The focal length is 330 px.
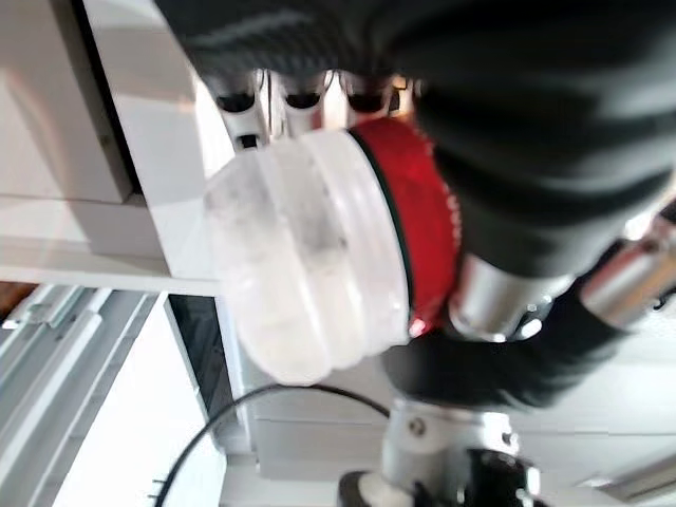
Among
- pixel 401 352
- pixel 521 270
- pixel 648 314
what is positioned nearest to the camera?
pixel 521 270

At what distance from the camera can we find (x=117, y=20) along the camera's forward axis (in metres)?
0.156

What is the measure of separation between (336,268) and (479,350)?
2.93 inches

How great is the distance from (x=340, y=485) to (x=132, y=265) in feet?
0.819

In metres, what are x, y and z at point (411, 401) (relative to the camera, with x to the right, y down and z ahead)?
(0.024, 0.048, 0.122)

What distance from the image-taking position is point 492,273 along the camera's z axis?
72 mm

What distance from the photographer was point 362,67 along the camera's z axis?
7.2 centimetres

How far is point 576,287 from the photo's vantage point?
10.6cm

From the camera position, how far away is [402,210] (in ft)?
0.237

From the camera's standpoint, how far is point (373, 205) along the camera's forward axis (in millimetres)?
71

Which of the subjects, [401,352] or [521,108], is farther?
[401,352]

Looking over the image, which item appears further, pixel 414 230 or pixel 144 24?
pixel 144 24

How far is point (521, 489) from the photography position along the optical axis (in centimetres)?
10.0

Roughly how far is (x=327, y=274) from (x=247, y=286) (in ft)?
0.056

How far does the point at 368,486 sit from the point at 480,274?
0.094 meters

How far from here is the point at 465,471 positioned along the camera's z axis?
0.106m

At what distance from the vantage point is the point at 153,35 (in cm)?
16.1

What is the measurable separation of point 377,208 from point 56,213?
304 mm

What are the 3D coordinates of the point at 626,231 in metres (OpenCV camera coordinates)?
(0.088, -0.013, 0.104)

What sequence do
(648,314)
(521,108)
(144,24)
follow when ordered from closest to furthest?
(521,108), (648,314), (144,24)

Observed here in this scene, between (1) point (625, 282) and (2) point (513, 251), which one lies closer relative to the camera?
(2) point (513, 251)

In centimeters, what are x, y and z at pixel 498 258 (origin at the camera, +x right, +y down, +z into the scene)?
(3.1, -0.3, 6.8)

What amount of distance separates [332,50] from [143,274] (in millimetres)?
271
